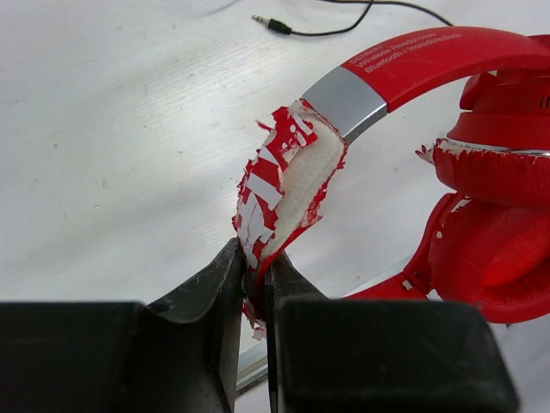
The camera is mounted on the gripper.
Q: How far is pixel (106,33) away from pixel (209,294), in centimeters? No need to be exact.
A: 25
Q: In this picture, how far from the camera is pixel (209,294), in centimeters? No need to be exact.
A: 9
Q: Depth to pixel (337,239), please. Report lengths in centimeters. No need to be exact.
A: 34
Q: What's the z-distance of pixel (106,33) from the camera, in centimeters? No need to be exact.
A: 25
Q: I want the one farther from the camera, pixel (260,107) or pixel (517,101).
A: pixel (260,107)
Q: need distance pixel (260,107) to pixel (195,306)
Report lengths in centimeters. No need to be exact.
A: 25
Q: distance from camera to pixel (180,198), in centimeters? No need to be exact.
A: 29
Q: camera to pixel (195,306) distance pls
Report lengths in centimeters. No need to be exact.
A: 8
